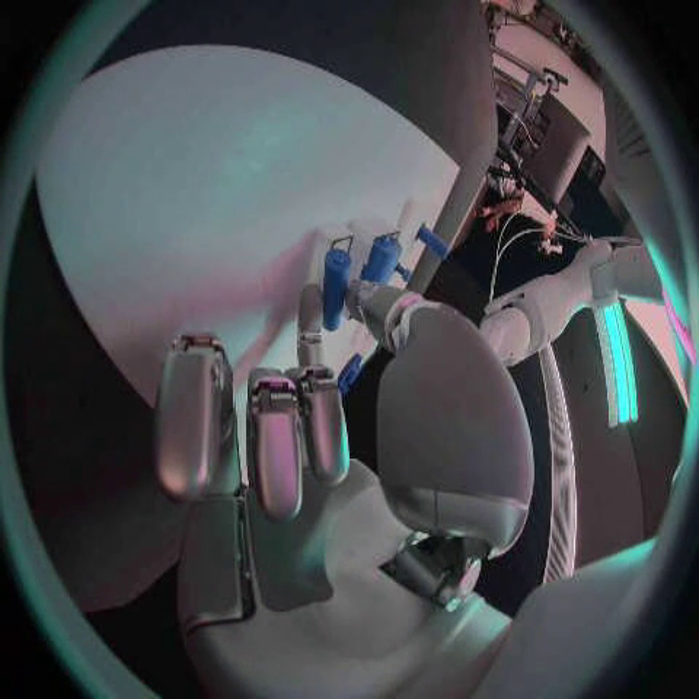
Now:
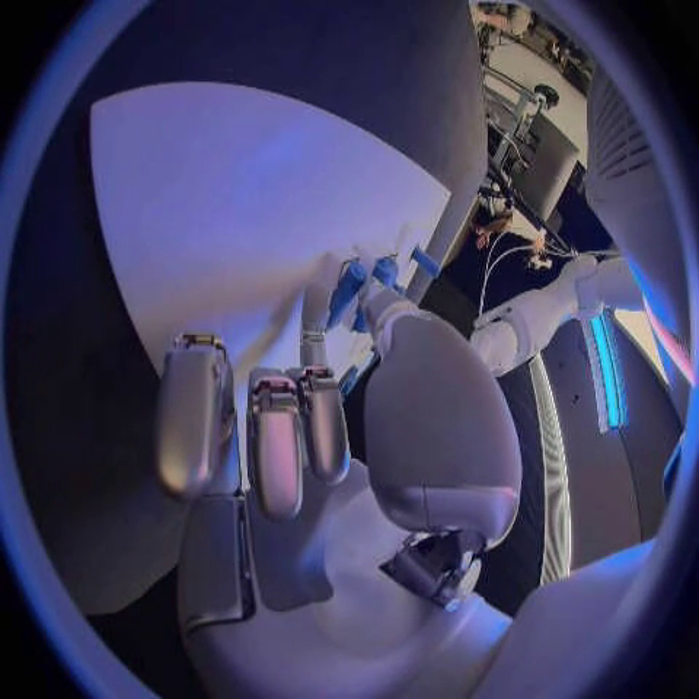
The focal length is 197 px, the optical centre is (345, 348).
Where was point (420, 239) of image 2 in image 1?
[426, 217]
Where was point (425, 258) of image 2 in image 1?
[433, 238]
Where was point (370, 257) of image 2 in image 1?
[367, 235]
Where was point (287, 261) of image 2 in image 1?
[264, 243]
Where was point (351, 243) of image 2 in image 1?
[346, 221]
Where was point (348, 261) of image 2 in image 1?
[340, 240]
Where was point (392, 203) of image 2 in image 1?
[392, 174]
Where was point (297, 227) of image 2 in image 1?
[273, 203]
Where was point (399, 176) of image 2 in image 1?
[400, 143]
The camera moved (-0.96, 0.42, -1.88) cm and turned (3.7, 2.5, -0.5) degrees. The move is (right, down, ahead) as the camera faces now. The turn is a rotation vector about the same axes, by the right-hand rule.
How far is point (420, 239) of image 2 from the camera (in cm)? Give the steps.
Same point in image 1: (426, 217)
Lens distortion: too large to triangulate
Depth by eye ~ 25.9 cm
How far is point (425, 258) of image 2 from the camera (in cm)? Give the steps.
Same point in image 1: (433, 238)
Lens distortion: too large to triangulate
Depth by eye ~ 24.1 cm
